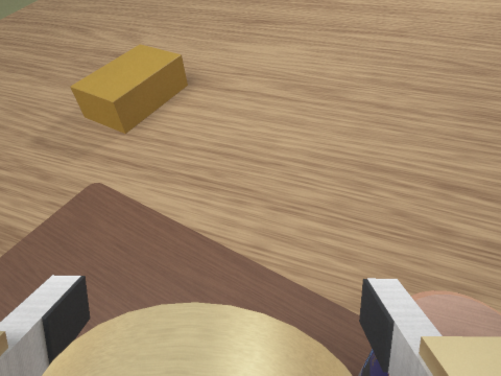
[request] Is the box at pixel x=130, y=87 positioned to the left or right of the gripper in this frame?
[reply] Left.
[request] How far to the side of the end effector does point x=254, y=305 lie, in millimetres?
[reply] 13 millimetres to the right.
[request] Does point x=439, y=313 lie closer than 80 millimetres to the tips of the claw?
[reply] No.
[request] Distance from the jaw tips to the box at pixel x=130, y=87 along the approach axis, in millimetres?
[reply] 363 millimetres.
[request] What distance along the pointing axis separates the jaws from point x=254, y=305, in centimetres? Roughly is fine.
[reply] 15 centimetres.
